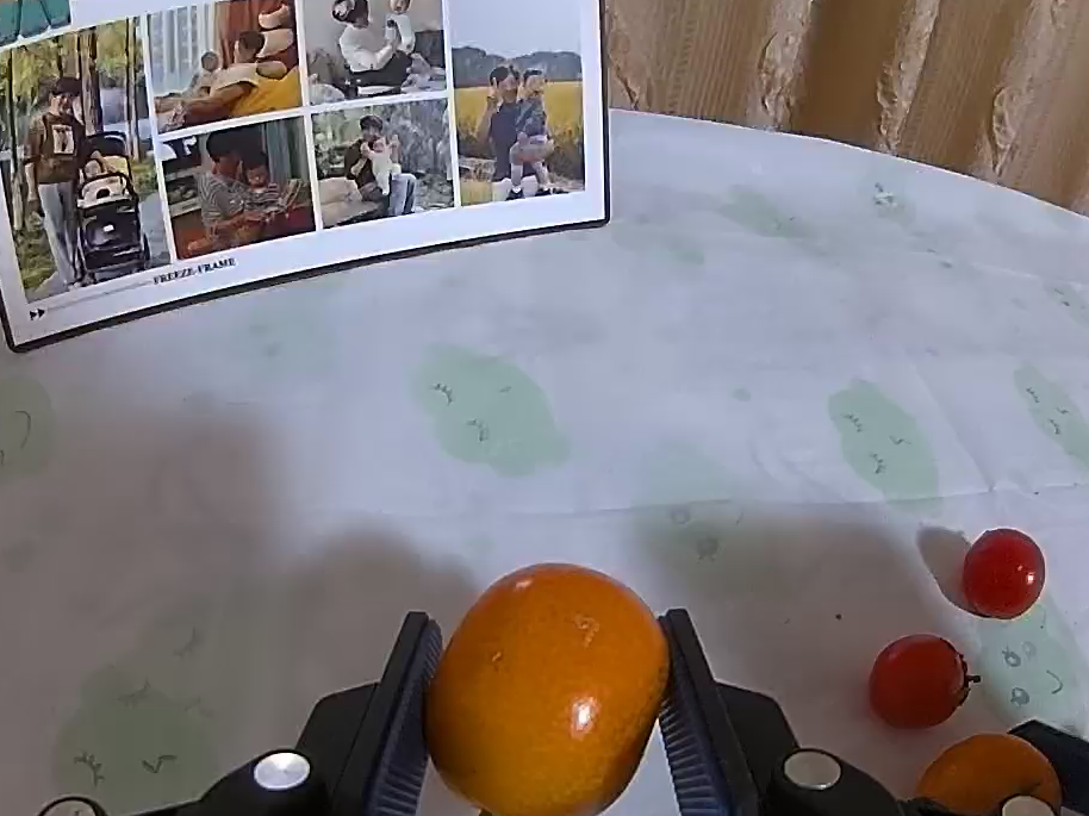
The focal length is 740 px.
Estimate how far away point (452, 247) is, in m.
0.33
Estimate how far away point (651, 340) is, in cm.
29.4
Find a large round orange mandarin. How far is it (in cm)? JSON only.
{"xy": [549, 696], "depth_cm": 9.3}
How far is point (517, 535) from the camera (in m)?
0.21
